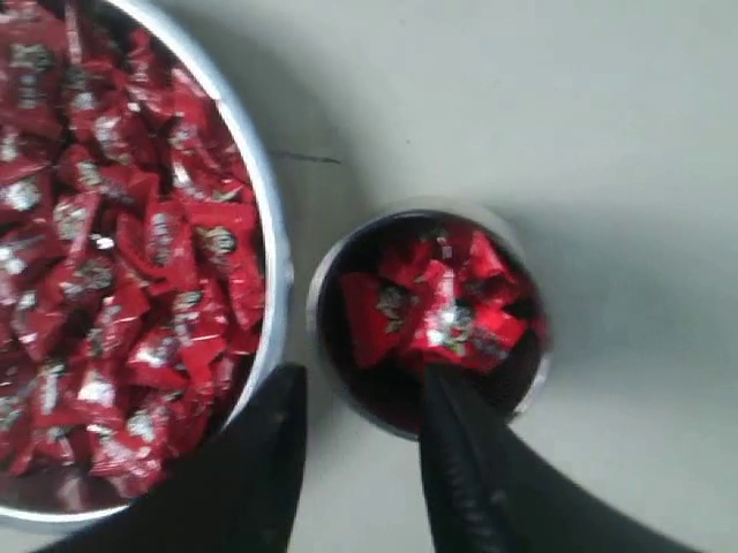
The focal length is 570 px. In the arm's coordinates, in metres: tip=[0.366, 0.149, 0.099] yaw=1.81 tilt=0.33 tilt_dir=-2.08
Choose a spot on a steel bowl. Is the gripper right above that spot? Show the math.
Steel bowl: pixel (269, 247)
Spot straight below the gripper: (404, 334)
Error right in the image ≈ -0.053 m
Error up in the image ≈ 0.021 m
Image right, in the arm's axes = (cos(yaw), sin(yaw)) = (cos(1.81), sin(1.81)) = (-0.237, 0.972)
Image up, in the arm's axes = (-sin(yaw), cos(yaw)) = (-0.972, -0.237)
Move = error right · image right + error up · image up = -0.053 · (-0.237, 0.972) + 0.021 · (-0.972, -0.237) = (-0.008, -0.056) m
Target = tip + move = (0.366, 0.149) + (-0.008, -0.056) = (0.358, 0.093) m
Distance to move = √((-0.008)² + (-0.056)²) = 0.057 m
Lined up (within 0.02 m)? 0.057 ≥ 0.02, so no
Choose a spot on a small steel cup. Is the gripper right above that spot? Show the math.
Small steel cup: pixel (330, 271)
Spot straight below the gripper: (404, 334)
Error right in the image ≈ -0.020 m
Error up in the image ≈ 0.021 m
Image right, in the arm's axes = (cos(yaw), sin(yaw)) = (cos(1.81), sin(1.81)) = (-0.237, 0.972)
Image up, in the arm's axes = (-sin(yaw), cos(yaw)) = (-0.972, -0.237)
Move = error right · image right + error up · image up = -0.020 · (-0.237, 0.972) + 0.021 · (-0.972, -0.237) = (-0.016, -0.024) m
Target = tip + move = (0.366, 0.149) + (-0.016, -0.024) = (0.350, 0.125) m
Distance to move = √((-0.016)² + (-0.024)²) = 0.029 m
Lined up (within 0.02 m)? 0.029 ≥ 0.02, so no
